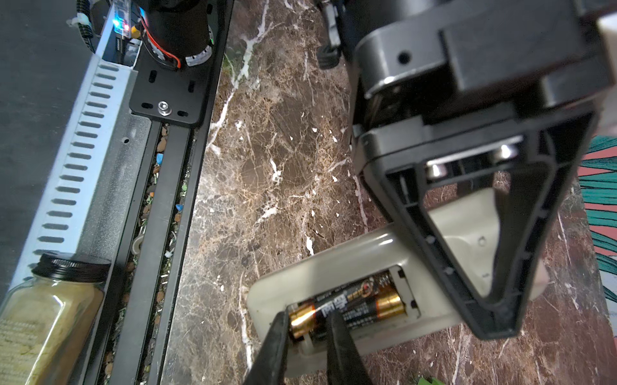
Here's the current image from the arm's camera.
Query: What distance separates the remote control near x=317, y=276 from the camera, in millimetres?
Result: 102 millimetres.
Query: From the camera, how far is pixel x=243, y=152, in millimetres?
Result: 265 millimetres.
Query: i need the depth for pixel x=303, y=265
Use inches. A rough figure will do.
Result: 4 inches.
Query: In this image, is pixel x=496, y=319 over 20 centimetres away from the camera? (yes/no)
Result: No.
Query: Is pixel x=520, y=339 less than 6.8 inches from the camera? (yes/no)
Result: No.
